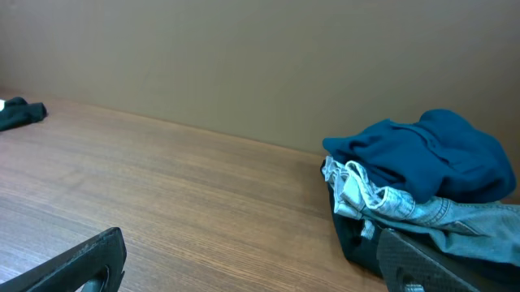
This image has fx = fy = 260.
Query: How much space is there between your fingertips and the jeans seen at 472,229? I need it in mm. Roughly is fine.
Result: 365mm
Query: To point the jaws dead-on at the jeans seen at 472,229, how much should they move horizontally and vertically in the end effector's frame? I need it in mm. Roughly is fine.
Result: right by 270mm, down by 162mm
